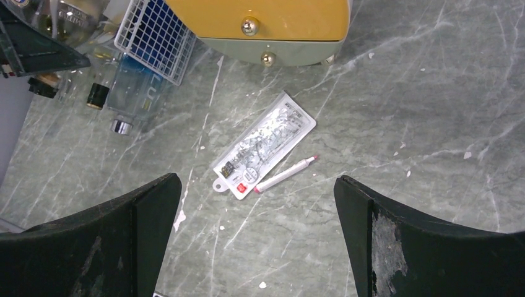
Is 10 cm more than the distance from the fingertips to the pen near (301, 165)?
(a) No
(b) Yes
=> (a)
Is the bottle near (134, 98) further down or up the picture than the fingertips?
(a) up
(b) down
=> (a)
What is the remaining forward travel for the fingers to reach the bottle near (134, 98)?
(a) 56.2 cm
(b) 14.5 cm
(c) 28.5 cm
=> (c)
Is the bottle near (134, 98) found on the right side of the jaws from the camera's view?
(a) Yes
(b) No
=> (b)
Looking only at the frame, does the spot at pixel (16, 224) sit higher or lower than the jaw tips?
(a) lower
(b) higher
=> (a)
